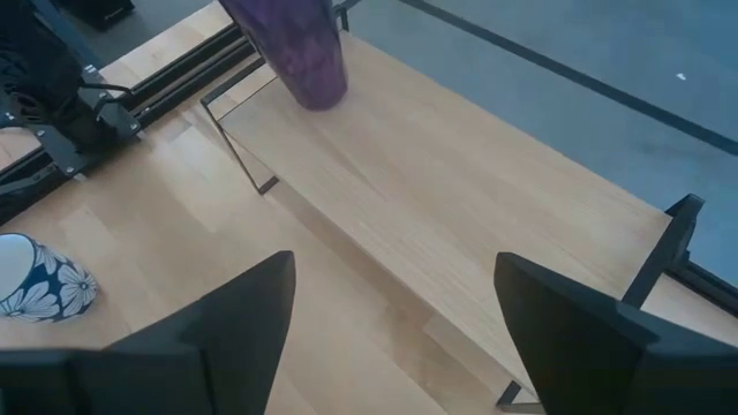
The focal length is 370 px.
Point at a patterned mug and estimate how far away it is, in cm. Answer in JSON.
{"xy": [47, 286], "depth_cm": 39.8}
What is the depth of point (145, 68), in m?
0.671
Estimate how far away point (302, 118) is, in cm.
40.0
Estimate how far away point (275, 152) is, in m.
0.379
